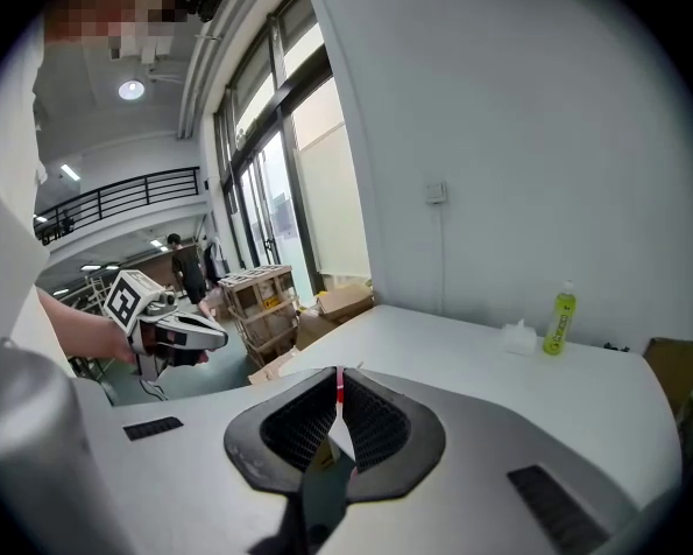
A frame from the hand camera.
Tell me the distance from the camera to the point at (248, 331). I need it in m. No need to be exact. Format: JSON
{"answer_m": 1.33}
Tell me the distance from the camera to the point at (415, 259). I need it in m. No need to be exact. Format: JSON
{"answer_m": 0.78}
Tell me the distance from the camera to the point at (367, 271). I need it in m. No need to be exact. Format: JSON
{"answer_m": 1.37}
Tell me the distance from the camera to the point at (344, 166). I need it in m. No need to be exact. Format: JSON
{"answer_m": 1.21}
